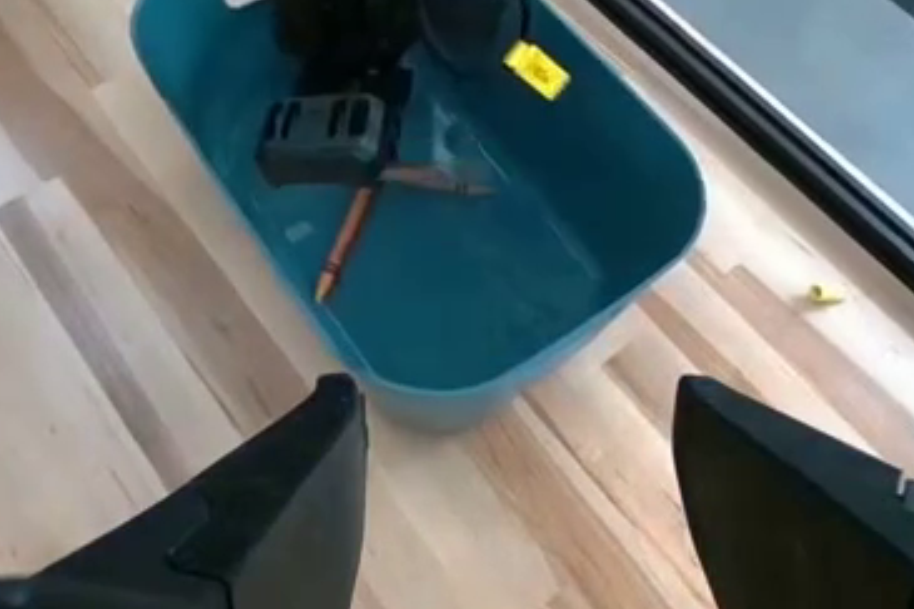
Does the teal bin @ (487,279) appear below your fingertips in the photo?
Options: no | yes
no
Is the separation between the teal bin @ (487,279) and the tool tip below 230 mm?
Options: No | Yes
No
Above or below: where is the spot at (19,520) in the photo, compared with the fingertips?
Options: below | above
below
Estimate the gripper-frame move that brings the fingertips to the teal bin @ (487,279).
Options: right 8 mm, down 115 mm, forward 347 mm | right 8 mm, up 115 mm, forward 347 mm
right 8 mm, down 115 mm, forward 347 mm
